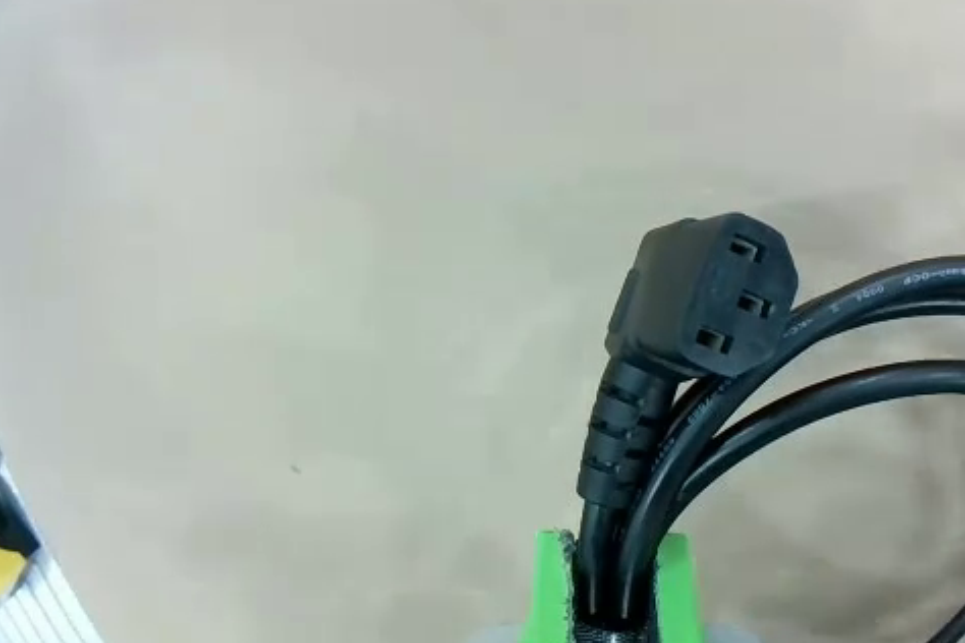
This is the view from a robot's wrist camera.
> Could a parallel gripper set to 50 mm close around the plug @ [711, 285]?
Yes
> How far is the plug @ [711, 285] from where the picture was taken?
11.0 cm from the camera.
